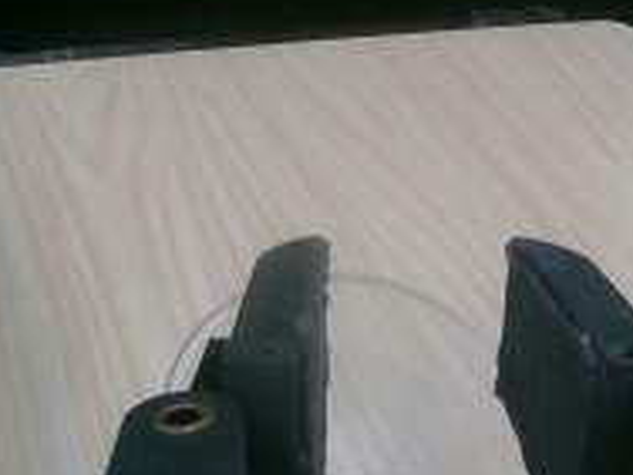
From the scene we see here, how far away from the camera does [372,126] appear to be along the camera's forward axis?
0.356 m

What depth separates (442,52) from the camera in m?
0.412

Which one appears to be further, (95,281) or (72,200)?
(72,200)

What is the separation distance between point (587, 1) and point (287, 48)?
744 millimetres

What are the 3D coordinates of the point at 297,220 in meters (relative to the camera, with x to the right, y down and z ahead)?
(-0.007, -0.007, 0.302)

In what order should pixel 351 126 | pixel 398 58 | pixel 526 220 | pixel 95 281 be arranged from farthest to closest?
pixel 398 58, pixel 351 126, pixel 526 220, pixel 95 281

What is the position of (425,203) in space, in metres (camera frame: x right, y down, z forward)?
(0.049, -0.015, 0.322)

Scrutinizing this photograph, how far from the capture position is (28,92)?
0.340m

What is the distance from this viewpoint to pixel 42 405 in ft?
0.772

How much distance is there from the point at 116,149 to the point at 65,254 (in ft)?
0.203

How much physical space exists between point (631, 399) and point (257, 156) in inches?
10.59

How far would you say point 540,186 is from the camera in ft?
1.113

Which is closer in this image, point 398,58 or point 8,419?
point 8,419

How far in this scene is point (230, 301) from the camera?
0.266 metres

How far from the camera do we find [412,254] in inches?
11.80

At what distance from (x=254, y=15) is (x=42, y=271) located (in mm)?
560

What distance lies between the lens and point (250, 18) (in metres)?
0.773

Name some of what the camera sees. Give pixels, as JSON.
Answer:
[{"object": "clear plastic cup", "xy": [429, 348]}]
